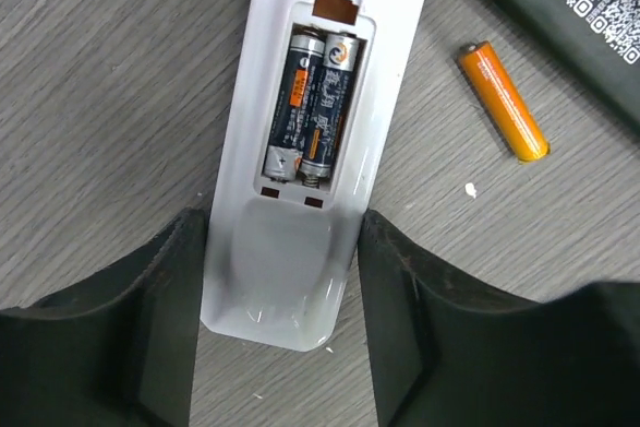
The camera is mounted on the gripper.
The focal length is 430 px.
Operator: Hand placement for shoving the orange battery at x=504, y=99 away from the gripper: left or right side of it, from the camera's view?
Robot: Left.
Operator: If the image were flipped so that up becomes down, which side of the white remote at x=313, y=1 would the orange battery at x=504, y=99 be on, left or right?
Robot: Right.
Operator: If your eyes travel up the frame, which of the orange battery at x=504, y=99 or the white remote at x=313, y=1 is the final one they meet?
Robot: The white remote.
